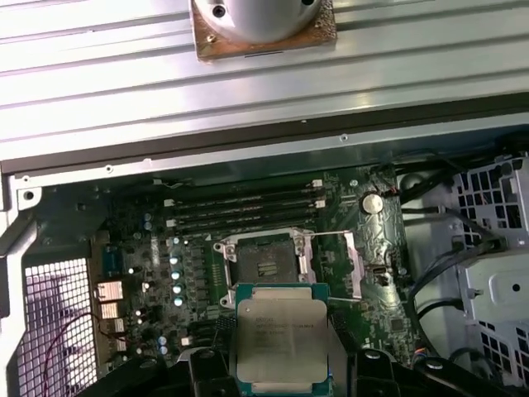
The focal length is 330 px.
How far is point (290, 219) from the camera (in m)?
0.333
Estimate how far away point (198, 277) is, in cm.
32.9
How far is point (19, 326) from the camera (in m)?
0.199
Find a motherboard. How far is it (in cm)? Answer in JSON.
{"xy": [188, 241], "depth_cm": 33.4}
